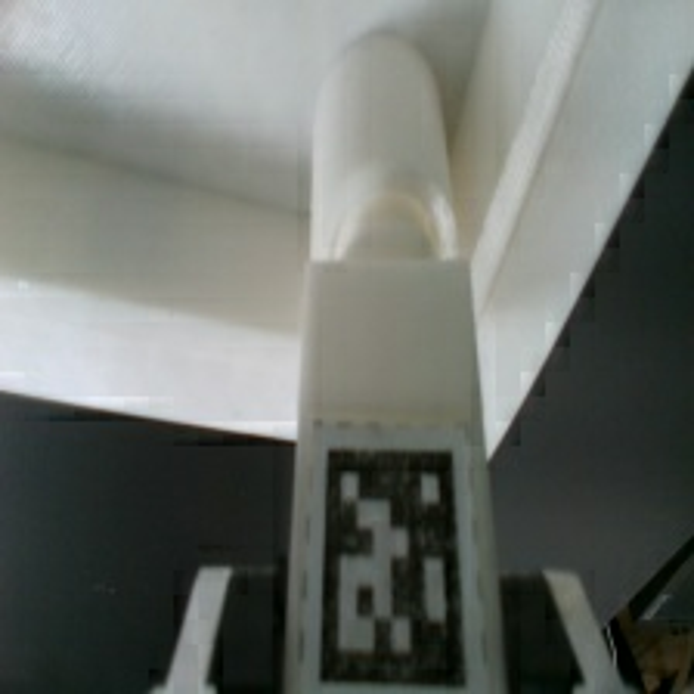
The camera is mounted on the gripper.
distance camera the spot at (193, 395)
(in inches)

Looks like 5.1 in.

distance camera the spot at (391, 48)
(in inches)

Looks like 4.3 in.

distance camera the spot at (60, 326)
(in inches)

Looks like 4.6 in.

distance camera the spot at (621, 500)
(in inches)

Looks like 8.8 in.

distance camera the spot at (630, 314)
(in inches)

Looks like 6.5 in.

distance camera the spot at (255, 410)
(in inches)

Looks like 5.3 in.

